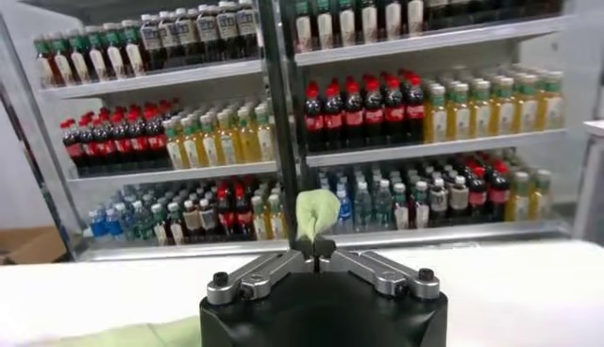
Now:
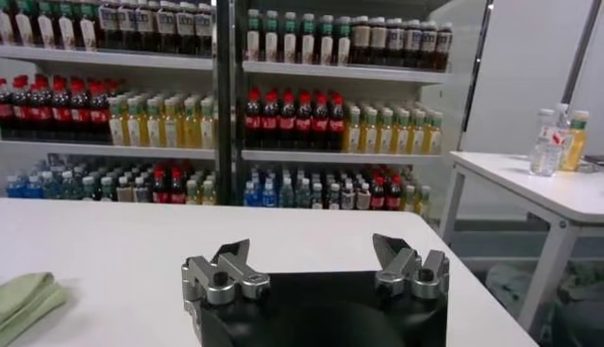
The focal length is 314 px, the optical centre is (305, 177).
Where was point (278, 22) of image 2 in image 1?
[330, 0]
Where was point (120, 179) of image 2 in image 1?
[185, 203]
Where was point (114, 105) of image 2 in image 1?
[169, 127]
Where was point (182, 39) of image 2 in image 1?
[226, 43]
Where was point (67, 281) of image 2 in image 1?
out of view
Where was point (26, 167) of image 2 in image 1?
[104, 200]
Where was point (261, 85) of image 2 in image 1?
[319, 78]
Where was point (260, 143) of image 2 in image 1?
[325, 146]
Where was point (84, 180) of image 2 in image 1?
[153, 208]
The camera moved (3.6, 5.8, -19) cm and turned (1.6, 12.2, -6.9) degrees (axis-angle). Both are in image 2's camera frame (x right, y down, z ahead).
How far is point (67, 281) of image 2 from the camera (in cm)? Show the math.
Same point in image 1: out of view, so can't triangulate
Depth ≈ 39.4 cm
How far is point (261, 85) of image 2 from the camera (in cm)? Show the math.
Same point in image 1: (319, 78)
Lens distortion: small
Corrected for the turn = (319, 78) rotated by (-1.6, -12.2, 6.9) degrees = (263, 85)
Parallax in x = 263 − 261 = 2 px, too small to triangulate
Depth ≈ 153.0 cm
